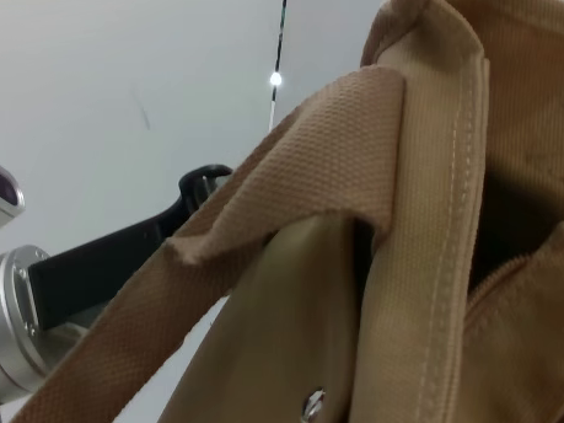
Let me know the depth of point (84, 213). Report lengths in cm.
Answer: Close to 79.9 centimetres.
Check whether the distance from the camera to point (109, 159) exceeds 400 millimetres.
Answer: yes
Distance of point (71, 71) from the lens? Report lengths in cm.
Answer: 79.6 centimetres or so.
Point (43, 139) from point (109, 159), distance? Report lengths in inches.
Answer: Around 3.0 inches, point to point.
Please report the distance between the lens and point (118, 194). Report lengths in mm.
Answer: About 825 millimetres from the camera.
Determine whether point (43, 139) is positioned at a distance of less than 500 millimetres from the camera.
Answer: no
